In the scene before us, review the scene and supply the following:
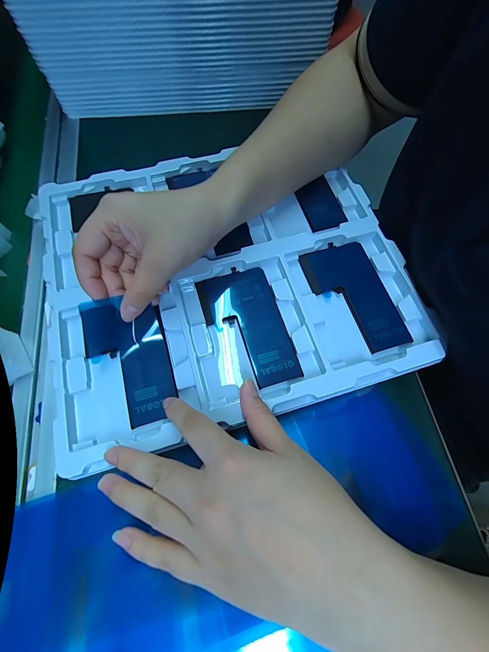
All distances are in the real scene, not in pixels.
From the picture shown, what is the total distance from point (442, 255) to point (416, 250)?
0.117 ft

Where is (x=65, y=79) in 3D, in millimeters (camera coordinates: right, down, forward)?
(-201, -277, 320)

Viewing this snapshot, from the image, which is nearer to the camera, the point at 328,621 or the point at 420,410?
the point at 328,621

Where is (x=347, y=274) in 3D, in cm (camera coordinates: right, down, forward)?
(9.8, -4.9, 27.0)

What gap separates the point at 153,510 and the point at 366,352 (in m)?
0.197

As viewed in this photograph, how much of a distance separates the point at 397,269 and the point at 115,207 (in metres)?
0.244

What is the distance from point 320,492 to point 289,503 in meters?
0.019

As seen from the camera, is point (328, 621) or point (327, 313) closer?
point (328, 621)

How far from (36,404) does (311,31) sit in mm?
458

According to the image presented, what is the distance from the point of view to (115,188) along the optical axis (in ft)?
0.993

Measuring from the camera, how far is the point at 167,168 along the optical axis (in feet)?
1.002

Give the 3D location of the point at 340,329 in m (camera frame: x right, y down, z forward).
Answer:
(0.087, 0.004, 0.255)

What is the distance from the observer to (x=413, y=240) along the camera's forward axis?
0.240 meters

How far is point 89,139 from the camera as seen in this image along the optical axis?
0.367 m

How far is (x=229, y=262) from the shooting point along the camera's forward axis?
266 mm

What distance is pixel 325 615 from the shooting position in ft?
0.413

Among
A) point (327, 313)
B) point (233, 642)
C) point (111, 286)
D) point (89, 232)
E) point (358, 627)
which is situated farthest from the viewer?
point (327, 313)

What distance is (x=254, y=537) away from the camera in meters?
0.141

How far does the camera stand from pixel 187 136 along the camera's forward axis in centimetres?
38.1

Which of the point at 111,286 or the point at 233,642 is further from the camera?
the point at 111,286

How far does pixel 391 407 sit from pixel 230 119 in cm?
39.7

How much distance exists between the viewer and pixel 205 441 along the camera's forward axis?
17.1 centimetres

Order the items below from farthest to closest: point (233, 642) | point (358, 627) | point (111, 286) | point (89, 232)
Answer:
point (111, 286) > point (89, 232) > point (233, 642) > point (358, 627)
